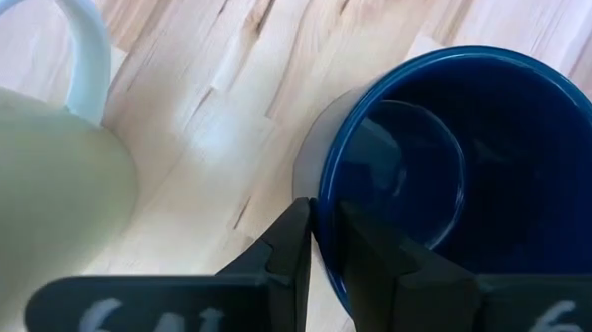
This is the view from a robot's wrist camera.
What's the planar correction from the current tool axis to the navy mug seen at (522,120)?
right: 7.7cm and up: 2.6cm
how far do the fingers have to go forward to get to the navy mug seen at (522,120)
2.2cm
